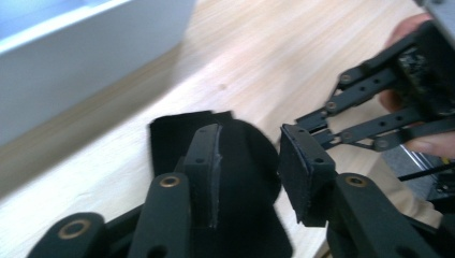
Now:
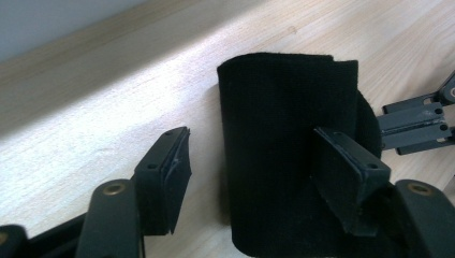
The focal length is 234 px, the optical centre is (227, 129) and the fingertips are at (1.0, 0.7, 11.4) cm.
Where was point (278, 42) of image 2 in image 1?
[212, 98]
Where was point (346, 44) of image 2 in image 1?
[266, 91]
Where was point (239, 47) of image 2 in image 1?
[182, 106]
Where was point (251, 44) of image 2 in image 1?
[191, 102]
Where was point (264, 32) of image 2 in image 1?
[200, 92]
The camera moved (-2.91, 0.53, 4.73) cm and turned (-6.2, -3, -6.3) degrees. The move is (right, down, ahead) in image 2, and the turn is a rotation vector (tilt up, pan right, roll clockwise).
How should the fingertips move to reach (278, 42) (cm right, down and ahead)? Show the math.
In image 1: (212, 98)
Lens distortion: small
Corrected for the turn = (212, 98) rotated by (6.2, 3, 6.3) degrees = (229, 71)
Parallax in x = 229 - 278 = -49 px
Pixels from centre = 229 - 227 = 2 px
Depth = (focal length * move right - pixels from centre * move ahead) / parallax = (234 * (-2.91) - 2 * 4.73) / (-49) = (-680.94 - 9.46) / (-49) = -690.4 / (-49) = 14.1 cm
Right of the camera = (x - centre x) * depth / focal length = (278 - 227) * 14.1 / 234 = 3.1 cm
Down from the camera = (y - centre y) * depth / focal length = (42 - 129) * 14.1 / 234 = -5.2 cm
From the fingertips = (right, down, depth) - fingertips = (3.1, -5.2, 14.1) - (1.0, 0.7, 11.4) = (2.1, -5.9, 2.7) cm
Between the fingers? no
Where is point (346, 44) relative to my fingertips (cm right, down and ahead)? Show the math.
In image 1: (266, 91)
Lens distortion: small
Corrected for the turn = (266, 91) rotated by (6.2, 3, 6.3) degrees = (285, 69)
Parallax in x = 285 - 346 = -61 px
Pixels from centre = 285 - 227 = 58 px
Depth = (focal length * move right - pixels from centre * move ahead) / parallax = (234 * (-2.91) - 58 * 4.73) / (-61) = (-680.94 - 274.34) / (-61) = -955.28 / (-61) = 15.7 cm
Right of the camera = (x - centre x) * depth / focal length = (346 - 227) * 15.7 / 234 = 8.0 cm
Down from the camera = (y - centre y) * depth / focal length = (44 - 129) * 15.7 / 234 = -5.7 cm
From the fingertips = (right, down, depth) - fingertips = (8.0, -5.7, 15.7) - (1.0, 0.7, 11.4) = (7.0, -6.4, 4.3) cm
Between the fingers? no
